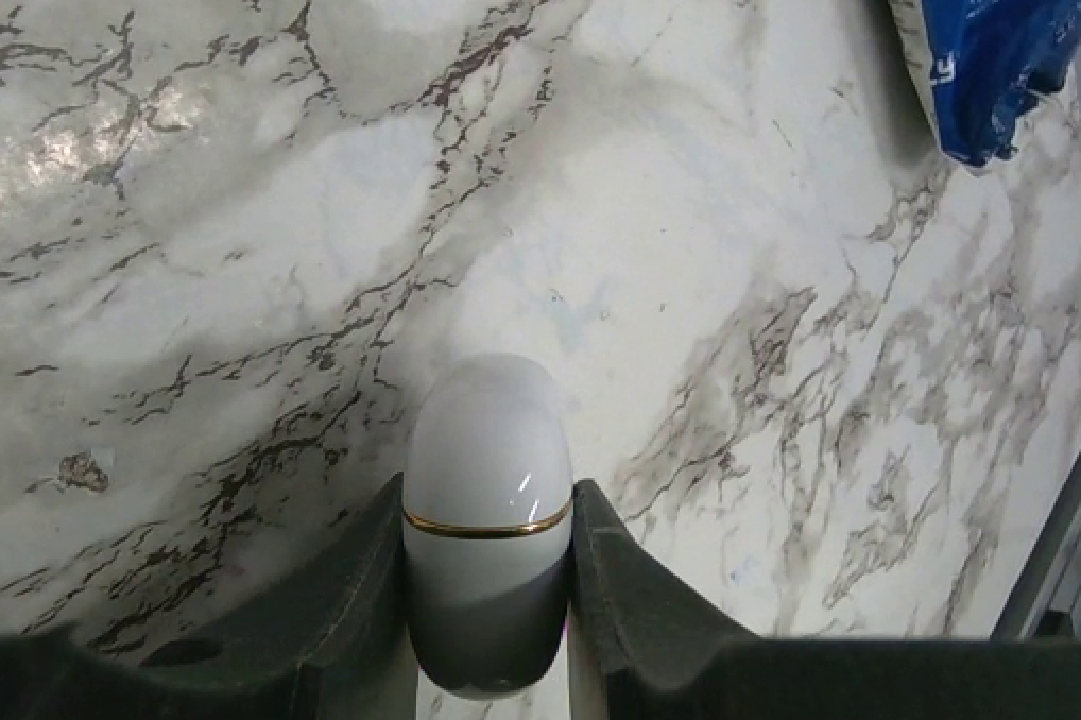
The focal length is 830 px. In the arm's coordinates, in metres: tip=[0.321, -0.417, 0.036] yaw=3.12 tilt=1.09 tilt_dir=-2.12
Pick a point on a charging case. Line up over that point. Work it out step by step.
Charging case: at (485, 508)
Going straight down, the gripper lands at: (439, 487)
Gap right in the picture ≈ -0.027 m, ignoring height (the point only appears right of the landing spot because of the viewpoint)
Gap up in the picture ≈ 0.003 m
Picture right, in the arm's axes = (cos(yaw), sin(yaw)) = (cos(3.12), sin(3.12)) = (-1.000, 0.022)
Picture up, in the arm's axes = (-sin(yaw), cos(yaw)) = (-0.022, -1.000)
Move = gap right × picture right + gap up × picture up = -0.027 × (-1.000, 0.022) + 0.003 × (-0.022, -1.000) = (0.027, -0.004) m
New position = tip + move = (0.321, -0.417) + (0.027, -0.004) = (0.348, -0.421) m
Distance to move = √(0.027² + (-0.004)²) = 0.027 m
Lined up already (within 0.02 m)? 0.027 ≥ 0.02, so no
